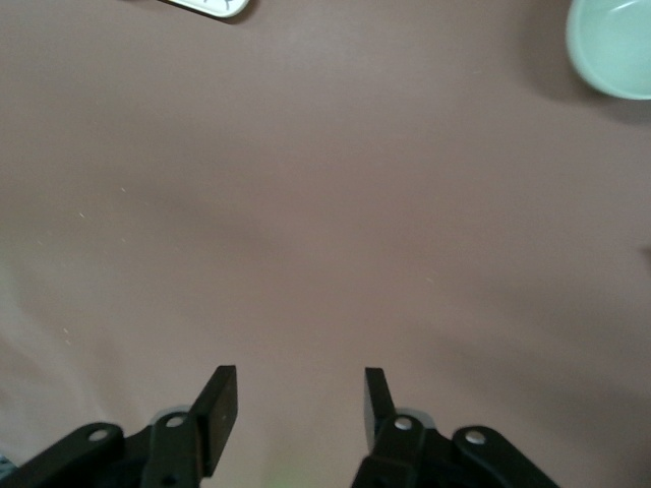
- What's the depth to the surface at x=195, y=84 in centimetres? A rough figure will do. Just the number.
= 47
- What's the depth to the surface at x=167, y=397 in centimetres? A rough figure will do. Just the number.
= 60
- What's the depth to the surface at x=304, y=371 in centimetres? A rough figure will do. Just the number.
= 51
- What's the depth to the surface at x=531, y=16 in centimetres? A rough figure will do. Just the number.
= 35
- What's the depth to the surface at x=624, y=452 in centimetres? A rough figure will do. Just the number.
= 41
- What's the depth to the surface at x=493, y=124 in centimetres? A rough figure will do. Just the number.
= 38
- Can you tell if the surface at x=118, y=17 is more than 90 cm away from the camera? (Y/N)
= N.
